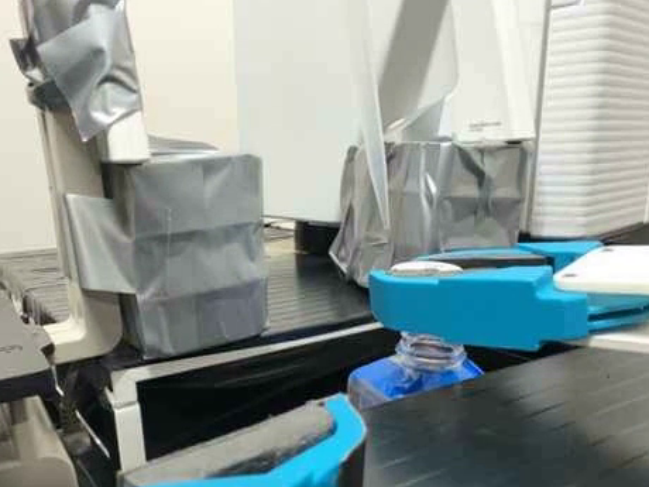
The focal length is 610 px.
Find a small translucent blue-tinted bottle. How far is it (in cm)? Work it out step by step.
Location: (426, 364)
Opposite edges: (349, 380), (463, 349)
Size in the image = sqrt((463 - 349)**2 + (380 - 349)**2) = 118 px
Real size ~ 7.1 cm
Depth = focal length * real size / size in the image = 610 * 7.1 / 118 = 36.7 cm
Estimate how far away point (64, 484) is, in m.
0.340
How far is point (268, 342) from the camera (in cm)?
39.9
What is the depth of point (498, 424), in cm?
26.3
